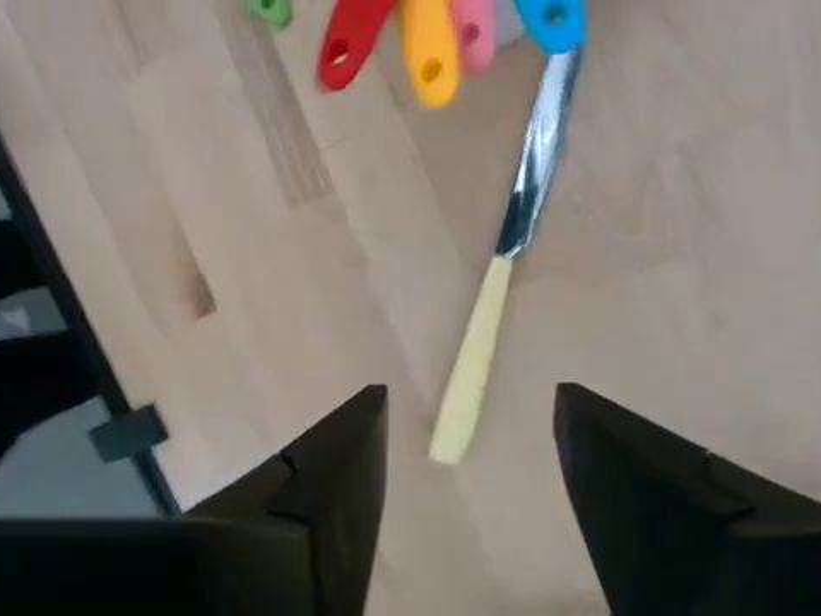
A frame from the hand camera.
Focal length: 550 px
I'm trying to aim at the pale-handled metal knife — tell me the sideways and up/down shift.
Right 4.5 cm; up 4.2 cm.
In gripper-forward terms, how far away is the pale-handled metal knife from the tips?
About 15.6 cm.
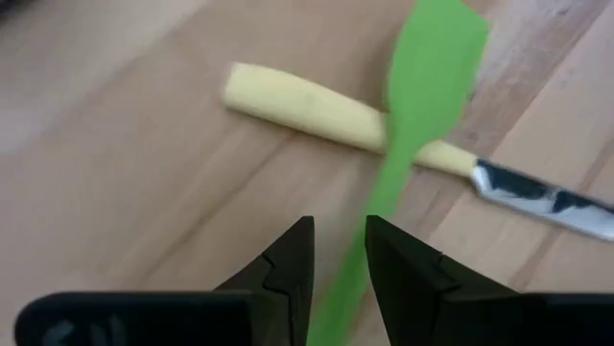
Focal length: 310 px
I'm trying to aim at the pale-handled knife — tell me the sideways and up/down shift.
Left 2.5 cm; up 4.4 cm.
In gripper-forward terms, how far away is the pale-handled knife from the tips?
About 1.3 cm.
